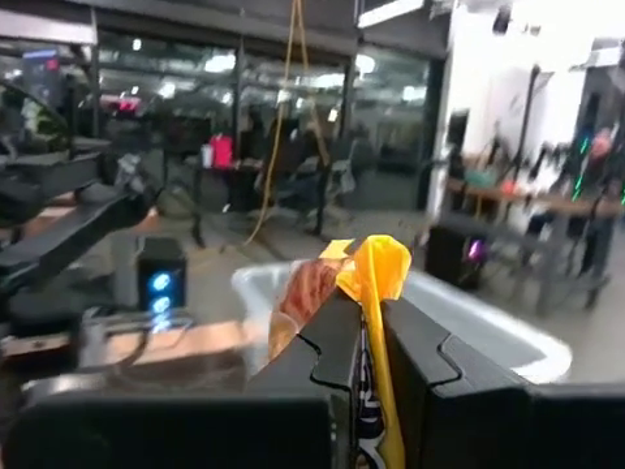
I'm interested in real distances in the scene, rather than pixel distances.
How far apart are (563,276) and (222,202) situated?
3095 mm

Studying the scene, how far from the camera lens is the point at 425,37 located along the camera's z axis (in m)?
5.165

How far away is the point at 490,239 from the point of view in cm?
318.8

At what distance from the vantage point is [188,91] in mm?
4323

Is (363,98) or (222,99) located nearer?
(222,99)

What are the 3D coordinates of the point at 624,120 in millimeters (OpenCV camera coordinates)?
(2571, -938, 3335)

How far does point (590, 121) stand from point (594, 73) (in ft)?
1.337

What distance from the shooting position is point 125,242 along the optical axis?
1.516m

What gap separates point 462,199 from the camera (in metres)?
3.594

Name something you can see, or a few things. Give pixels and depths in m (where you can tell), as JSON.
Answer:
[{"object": "clear plastic bin", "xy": [487, 327]}, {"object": "yellow food packet", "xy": [350, 285], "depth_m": 0.096}]

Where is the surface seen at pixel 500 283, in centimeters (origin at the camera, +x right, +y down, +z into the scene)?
(153.0, 39.6, 336.7)

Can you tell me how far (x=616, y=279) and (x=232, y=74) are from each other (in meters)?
4.272

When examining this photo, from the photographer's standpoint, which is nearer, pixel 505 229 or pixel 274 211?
pixel 505 229

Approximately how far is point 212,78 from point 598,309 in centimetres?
406.8

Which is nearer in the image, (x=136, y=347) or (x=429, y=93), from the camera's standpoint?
(x=136, y=347)

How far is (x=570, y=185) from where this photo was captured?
3052 mm

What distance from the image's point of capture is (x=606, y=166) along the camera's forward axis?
3023mm

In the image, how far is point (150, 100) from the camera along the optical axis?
4.212 meters
